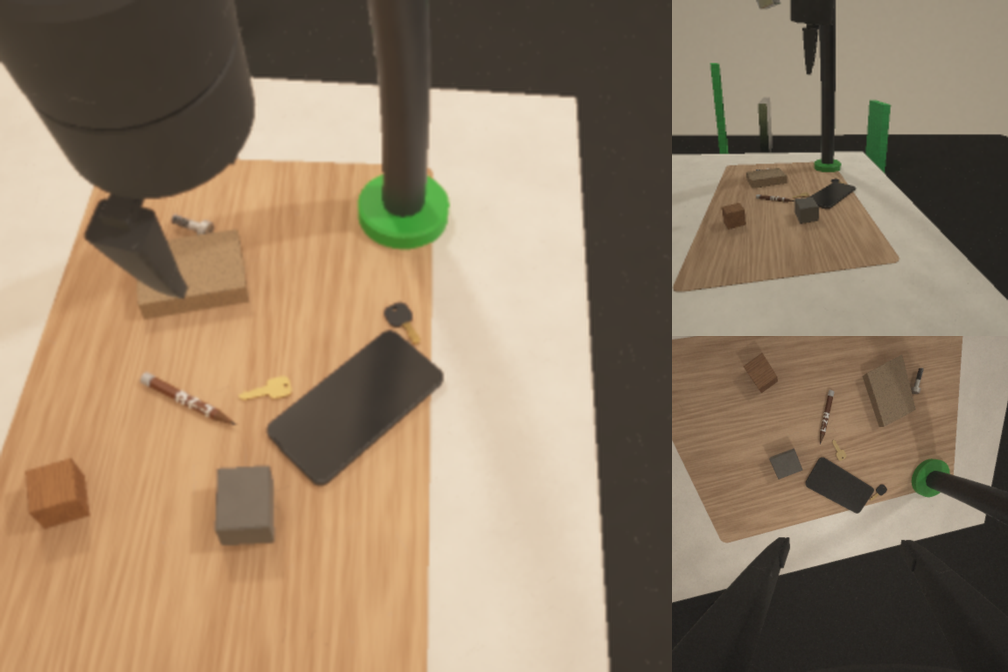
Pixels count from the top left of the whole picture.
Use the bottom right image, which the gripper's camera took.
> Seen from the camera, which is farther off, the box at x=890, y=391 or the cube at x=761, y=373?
I'd go with the box.
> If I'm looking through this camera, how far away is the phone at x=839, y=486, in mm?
418 millimetres or so.
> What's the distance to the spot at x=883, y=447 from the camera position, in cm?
About 42.3 centimetres from the camera.
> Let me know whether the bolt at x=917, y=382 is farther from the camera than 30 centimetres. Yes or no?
yes
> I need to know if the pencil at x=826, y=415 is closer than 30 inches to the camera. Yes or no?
yes
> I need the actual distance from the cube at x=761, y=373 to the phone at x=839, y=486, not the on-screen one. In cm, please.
About 24.0 centimetres apart.
